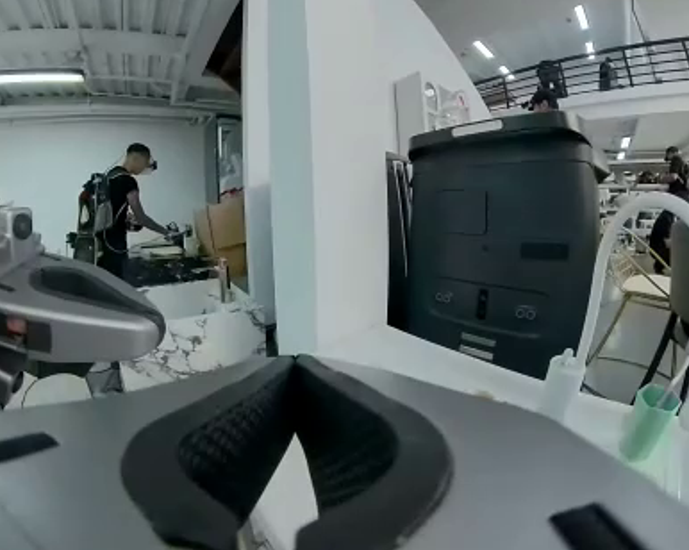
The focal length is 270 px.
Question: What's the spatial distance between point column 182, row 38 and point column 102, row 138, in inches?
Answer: 71.6 inches

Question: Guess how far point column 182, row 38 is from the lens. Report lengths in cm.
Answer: 168.1 centimetres

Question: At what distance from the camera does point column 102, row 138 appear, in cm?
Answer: 232.2 centimetres

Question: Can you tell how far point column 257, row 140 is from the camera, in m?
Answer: 1.282 metres

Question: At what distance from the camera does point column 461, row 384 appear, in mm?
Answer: 522 millimetres

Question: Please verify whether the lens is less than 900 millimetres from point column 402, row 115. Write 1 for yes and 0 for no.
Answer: 0

